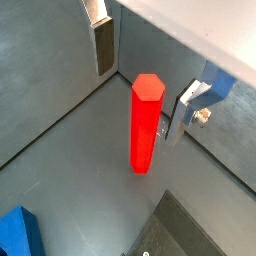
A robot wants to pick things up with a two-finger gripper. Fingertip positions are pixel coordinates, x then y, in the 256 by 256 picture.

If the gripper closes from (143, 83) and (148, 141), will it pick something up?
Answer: Yes

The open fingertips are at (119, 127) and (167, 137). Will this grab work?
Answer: No

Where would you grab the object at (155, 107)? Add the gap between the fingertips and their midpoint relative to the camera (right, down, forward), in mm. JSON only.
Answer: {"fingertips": [[123, 106], [168, 114]], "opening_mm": 62, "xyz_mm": [28, -19, 215]}

